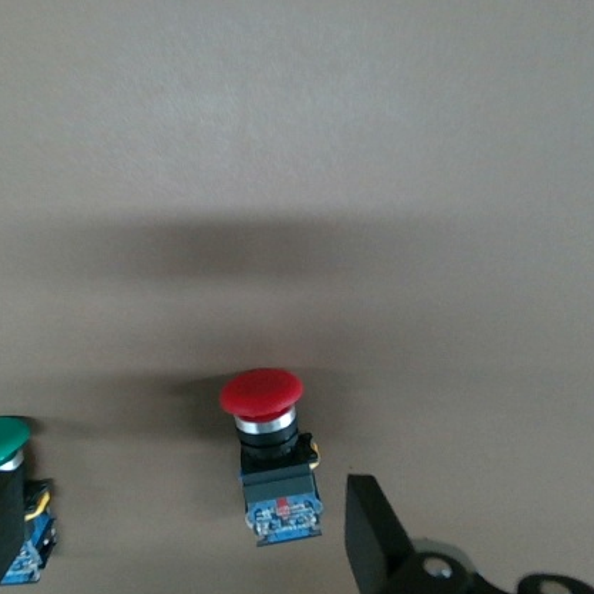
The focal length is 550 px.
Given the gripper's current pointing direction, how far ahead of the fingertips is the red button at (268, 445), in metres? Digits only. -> 0.082
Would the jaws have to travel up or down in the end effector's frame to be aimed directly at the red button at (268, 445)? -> down
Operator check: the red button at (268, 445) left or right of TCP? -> right
